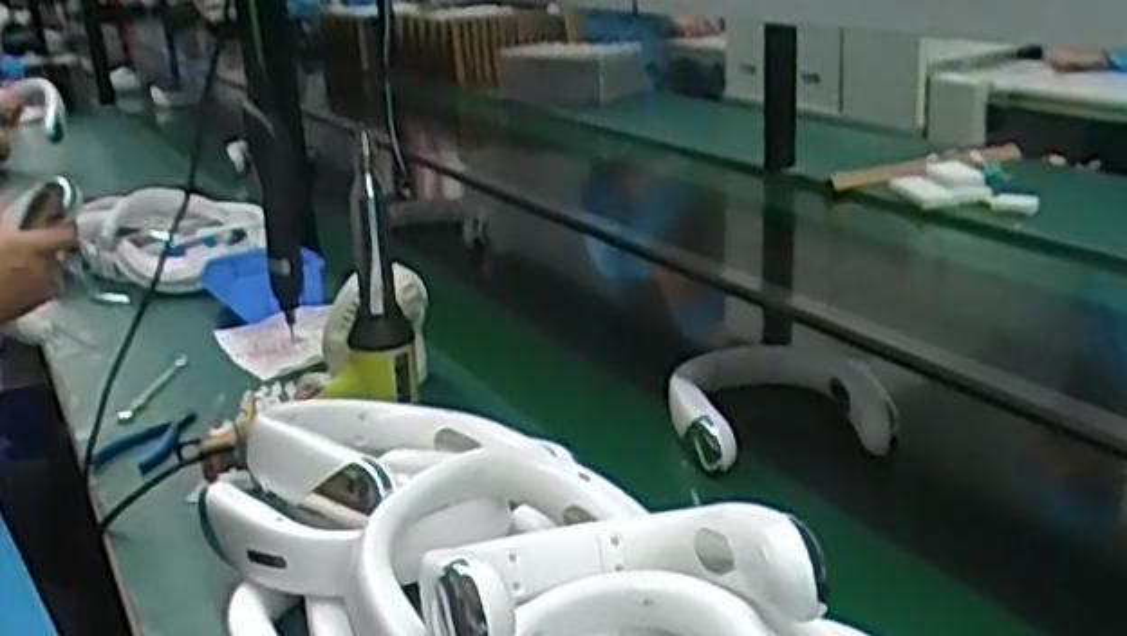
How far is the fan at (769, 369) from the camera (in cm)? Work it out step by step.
Edge pixels: (669, 416), (887, 392)
True size ≈ 20.6 cm
Size in the image = √((887 − 669)² + (416 − 392)²) = 219 px
Focal length ≈ 1120 px
Depth = focal length × true size / size in the image = 1120 × 20.6 / 219 = 105.4 cm
